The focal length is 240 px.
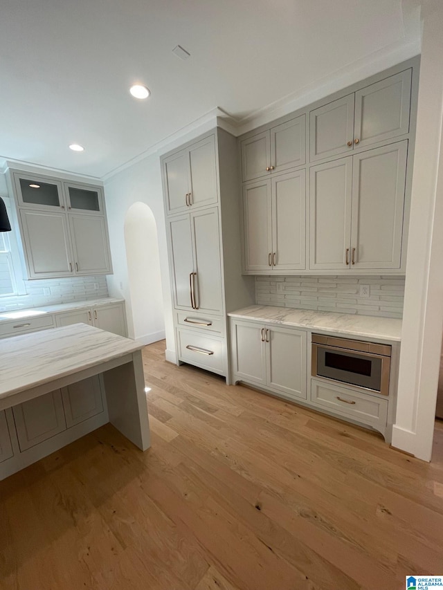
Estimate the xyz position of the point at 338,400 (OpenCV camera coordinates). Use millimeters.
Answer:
(1020, 914, 2088)

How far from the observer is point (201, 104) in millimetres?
2270

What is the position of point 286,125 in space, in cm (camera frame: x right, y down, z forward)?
(63, -162, 230)

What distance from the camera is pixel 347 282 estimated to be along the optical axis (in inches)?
94.0

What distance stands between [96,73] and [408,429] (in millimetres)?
3472

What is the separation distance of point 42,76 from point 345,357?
10.5 feet

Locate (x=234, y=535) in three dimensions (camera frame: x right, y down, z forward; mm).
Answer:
(73, 1298, 1299)

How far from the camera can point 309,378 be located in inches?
87.5

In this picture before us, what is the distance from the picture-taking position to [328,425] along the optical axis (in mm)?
2096

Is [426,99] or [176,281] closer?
[426,99]

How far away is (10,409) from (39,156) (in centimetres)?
312

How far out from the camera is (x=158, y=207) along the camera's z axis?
330 centimetres

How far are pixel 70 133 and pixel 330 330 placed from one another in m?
3.35

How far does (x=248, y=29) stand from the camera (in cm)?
151

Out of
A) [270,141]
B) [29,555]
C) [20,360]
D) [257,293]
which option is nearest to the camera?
[29,555]

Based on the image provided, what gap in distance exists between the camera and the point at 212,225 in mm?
2623

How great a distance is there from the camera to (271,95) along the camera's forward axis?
2158 millimetres

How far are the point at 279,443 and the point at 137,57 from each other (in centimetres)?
304

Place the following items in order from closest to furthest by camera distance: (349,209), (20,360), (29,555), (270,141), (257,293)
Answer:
(29,555) < (20,360) < (349,209) < (270,141) < (257,293)

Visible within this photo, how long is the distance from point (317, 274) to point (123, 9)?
7.39 ft

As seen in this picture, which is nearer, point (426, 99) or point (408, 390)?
point (426, 99)

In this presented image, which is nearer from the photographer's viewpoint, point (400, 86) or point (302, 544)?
point (302, 544)

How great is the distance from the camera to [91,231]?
3.97m
